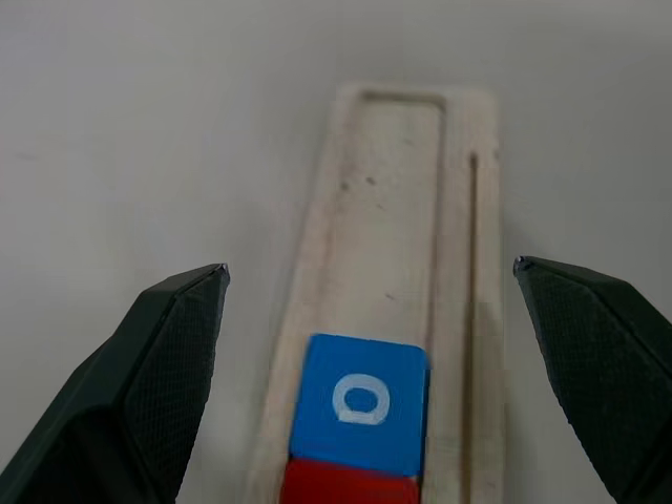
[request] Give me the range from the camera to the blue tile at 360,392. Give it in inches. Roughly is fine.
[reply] 4 in
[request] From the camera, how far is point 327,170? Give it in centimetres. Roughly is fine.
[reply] 14 cm
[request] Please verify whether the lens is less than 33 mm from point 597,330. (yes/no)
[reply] no
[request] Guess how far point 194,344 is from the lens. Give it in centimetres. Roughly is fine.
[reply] 8 cm
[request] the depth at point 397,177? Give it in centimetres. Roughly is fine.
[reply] 14 cm
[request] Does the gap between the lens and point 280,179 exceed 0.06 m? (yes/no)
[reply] yes
